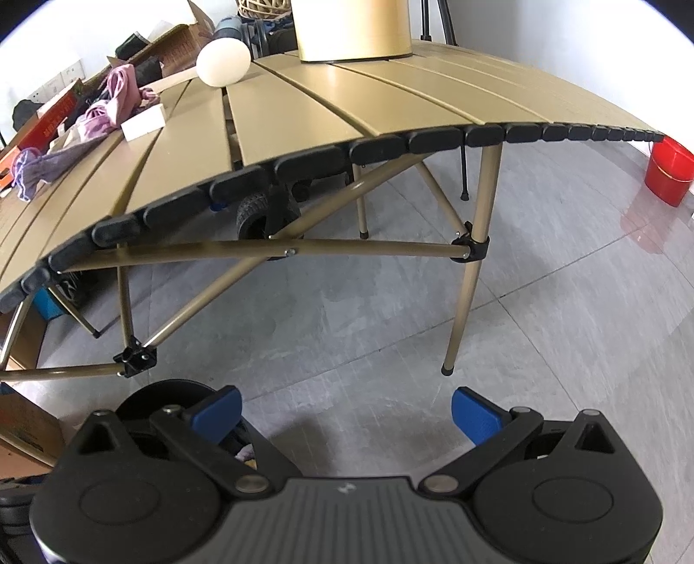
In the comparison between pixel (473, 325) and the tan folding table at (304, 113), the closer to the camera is the tan folding table at (304, 113).
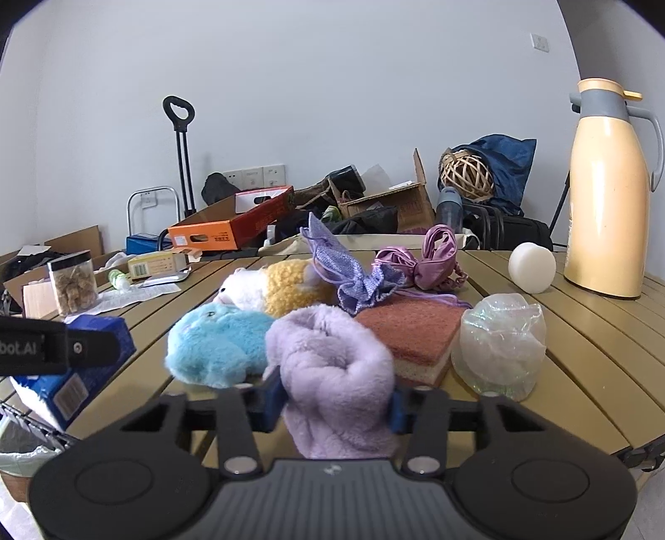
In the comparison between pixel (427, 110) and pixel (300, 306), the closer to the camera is pixel (300, 306).
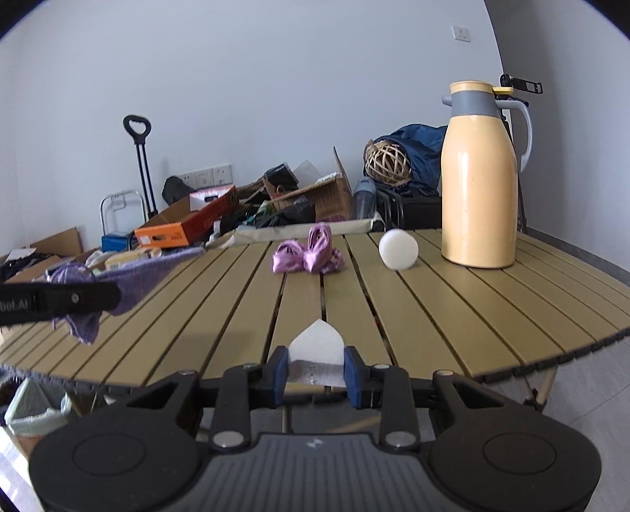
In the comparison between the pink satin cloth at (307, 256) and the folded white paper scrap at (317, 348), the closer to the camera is the folded white paper scrap.
